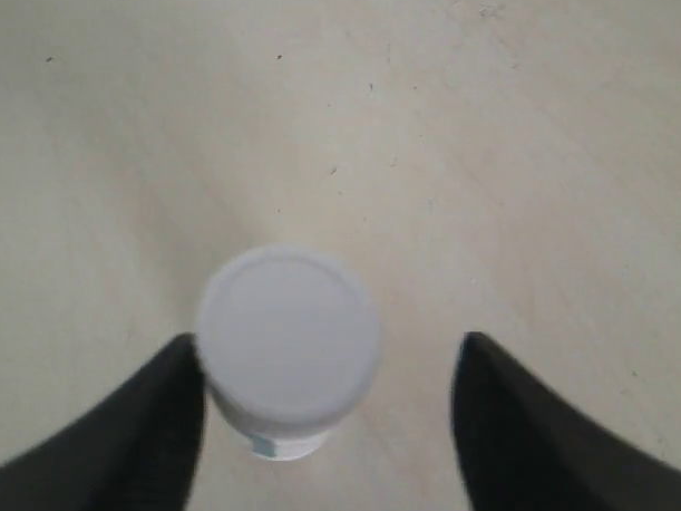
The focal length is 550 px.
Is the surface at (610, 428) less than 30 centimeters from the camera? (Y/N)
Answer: Y
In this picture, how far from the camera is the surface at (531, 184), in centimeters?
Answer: 18.9 centimeters
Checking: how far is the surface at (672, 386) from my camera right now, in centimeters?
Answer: 15.7 centimeters
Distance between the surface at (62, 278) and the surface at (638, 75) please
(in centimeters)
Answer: 21.9 centimeters
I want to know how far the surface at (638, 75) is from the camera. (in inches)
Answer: 8.1 inches
